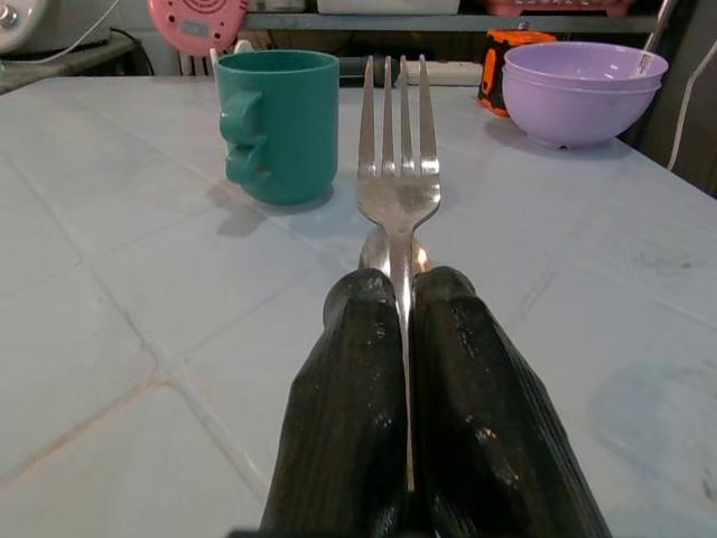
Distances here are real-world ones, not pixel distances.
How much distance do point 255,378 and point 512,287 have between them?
0.473 ft

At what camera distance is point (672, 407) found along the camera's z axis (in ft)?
0.596

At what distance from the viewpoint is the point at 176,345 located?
0.206 meters

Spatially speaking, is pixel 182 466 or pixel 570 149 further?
pixel 570 149

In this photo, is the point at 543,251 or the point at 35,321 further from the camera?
the point at 543,251

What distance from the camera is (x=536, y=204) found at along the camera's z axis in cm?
33.8

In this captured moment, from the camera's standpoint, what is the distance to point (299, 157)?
11.32 inches

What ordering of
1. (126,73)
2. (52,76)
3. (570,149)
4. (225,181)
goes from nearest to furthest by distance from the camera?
(225,181), (570,149), (52,76), (126,73)

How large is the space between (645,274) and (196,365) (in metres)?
0.249

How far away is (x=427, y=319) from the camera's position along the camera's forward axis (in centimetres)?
7.5

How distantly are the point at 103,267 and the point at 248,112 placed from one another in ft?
0.395

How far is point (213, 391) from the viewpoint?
18.4cm

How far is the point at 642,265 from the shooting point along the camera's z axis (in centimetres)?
27.0

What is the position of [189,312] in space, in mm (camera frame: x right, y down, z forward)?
(-85, 25, 225)

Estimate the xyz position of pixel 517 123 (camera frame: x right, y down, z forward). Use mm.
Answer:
(157, -137, 450)

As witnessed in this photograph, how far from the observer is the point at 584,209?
0.333m

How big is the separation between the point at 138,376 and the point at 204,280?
2.70 inches

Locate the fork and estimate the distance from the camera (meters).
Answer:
[398, 201], 0.123 meters
